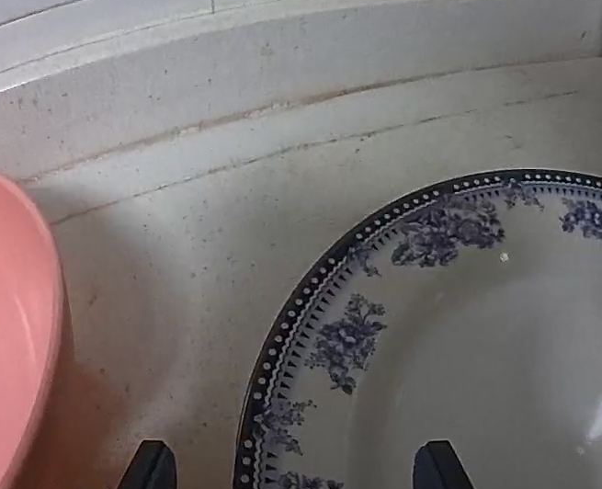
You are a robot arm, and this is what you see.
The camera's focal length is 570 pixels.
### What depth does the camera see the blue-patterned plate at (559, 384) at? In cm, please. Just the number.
15.2

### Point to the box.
box not found

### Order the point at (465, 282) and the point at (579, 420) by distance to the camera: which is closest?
point at (579, 420)

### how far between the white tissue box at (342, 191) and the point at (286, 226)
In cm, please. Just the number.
can't see any white tissue box

